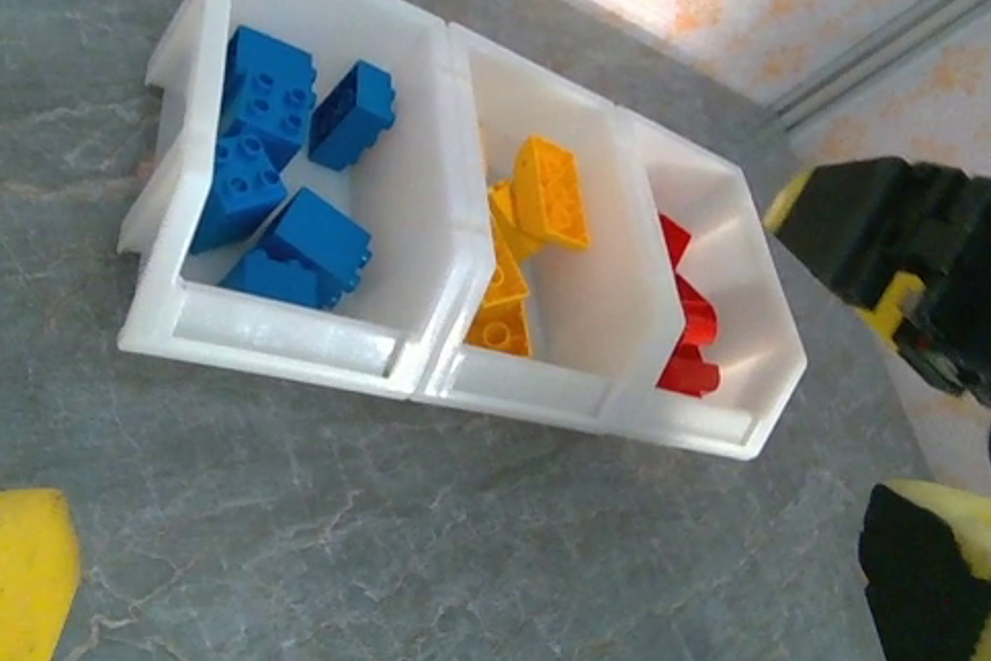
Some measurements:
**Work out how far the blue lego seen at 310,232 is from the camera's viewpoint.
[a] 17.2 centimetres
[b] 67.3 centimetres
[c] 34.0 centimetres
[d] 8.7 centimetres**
[c] 34.0 centimetres

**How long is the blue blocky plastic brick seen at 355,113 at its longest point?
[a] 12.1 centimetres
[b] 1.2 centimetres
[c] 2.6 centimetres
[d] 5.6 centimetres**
[d] 5.6 centimetres

